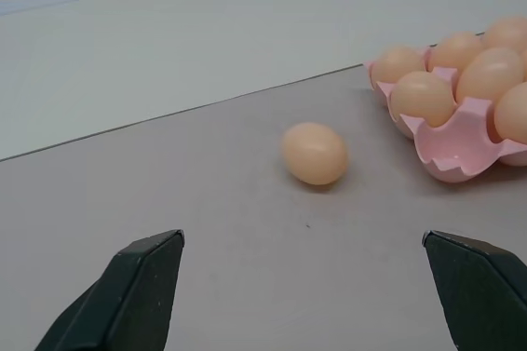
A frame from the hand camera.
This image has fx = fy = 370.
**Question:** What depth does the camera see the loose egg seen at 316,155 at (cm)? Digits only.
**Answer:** 23.0

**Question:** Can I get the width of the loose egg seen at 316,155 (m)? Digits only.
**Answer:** 0.042

